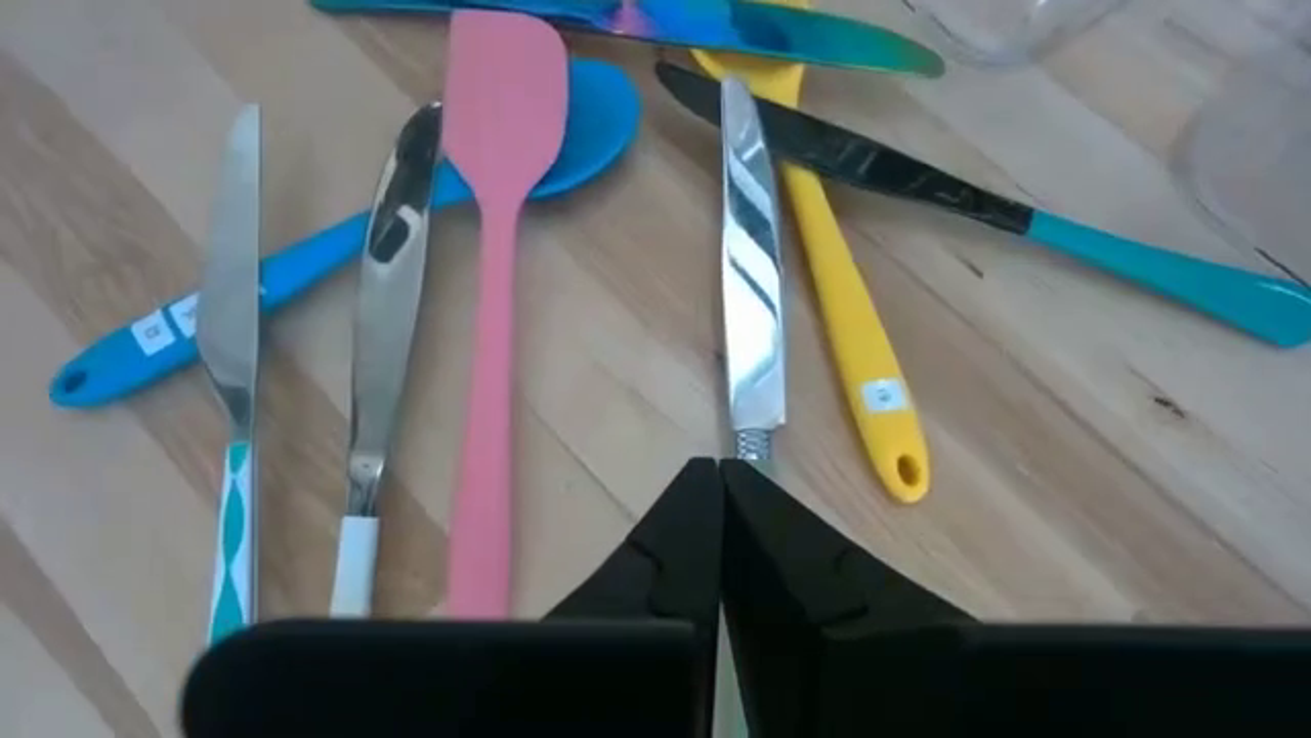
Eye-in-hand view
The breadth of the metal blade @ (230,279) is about 0.017 meters.
